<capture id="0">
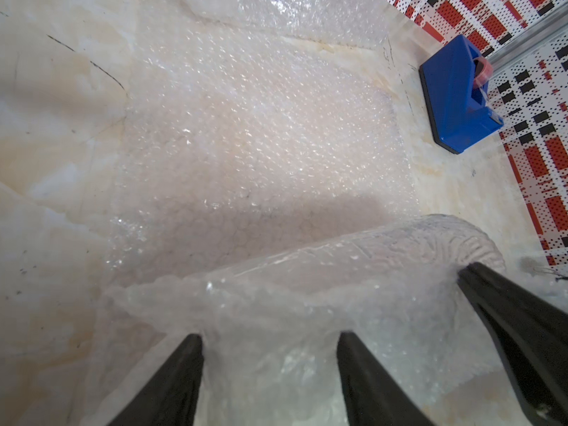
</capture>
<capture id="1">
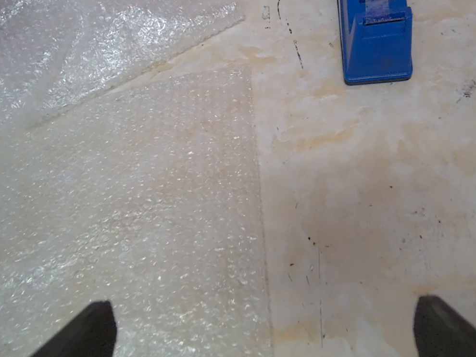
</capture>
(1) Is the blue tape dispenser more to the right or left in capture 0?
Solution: right
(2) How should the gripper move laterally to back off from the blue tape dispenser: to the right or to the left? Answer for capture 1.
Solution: left
